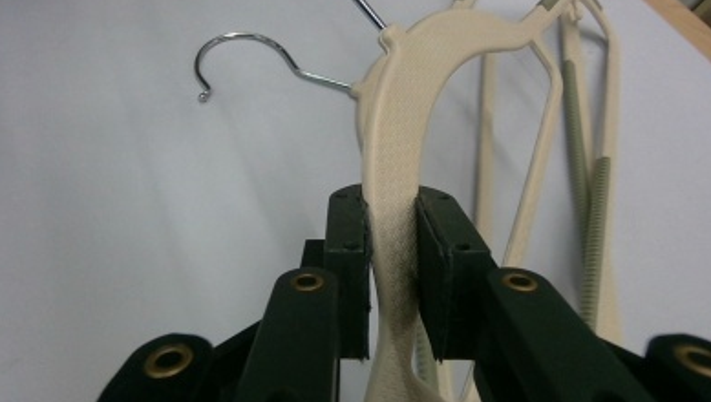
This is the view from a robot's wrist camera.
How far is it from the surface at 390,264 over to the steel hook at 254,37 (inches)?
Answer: ~6.5 inches.
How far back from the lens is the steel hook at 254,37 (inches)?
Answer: ~8.2 inches.
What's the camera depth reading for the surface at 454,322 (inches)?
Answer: ~3.0 inches.
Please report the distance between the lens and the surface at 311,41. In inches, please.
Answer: ~8.5 inches.
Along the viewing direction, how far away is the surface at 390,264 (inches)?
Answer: ~3.6 inches.
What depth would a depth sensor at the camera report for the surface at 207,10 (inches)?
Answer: ~8.4 inches.
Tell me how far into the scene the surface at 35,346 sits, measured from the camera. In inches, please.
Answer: ~4.9 inches.
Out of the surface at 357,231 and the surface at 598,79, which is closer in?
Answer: The surface at 357,231.
